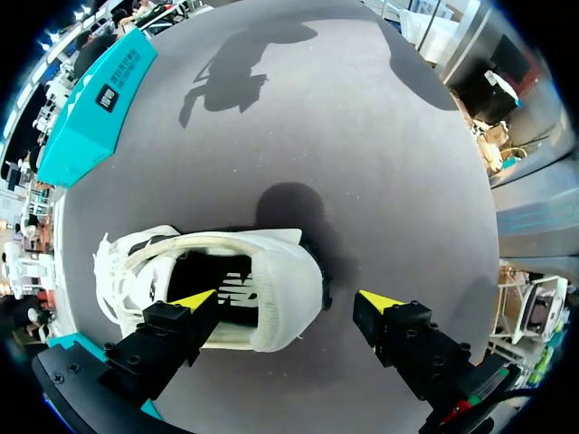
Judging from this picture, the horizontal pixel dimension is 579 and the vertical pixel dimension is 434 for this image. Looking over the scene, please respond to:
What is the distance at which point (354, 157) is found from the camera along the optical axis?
0.193 meters

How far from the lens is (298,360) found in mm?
170

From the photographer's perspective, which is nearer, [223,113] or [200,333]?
[200,333]

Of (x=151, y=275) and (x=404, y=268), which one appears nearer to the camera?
(x=151, y=275)

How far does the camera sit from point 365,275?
17.7 centimetres

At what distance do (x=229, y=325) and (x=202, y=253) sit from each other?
6.8 cm

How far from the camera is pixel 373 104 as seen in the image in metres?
0.200

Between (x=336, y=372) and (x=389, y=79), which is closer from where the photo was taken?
(x=336, y=372)

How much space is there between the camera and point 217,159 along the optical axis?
20.7cm

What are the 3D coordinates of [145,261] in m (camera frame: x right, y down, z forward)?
(-0.105, 0.030, 0.111)

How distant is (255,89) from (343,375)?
38.3 centimetres

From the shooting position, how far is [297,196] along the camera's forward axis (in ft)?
0.633

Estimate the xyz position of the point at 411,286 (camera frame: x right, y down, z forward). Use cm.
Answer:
(13.5, 7.1, 17.0)

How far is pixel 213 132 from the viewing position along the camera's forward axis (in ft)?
0.701

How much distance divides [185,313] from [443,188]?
0.275 meters

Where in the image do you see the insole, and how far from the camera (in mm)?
[233, 291], 146 mm

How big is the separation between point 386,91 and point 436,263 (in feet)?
0.786

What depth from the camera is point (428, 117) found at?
191 millimetres
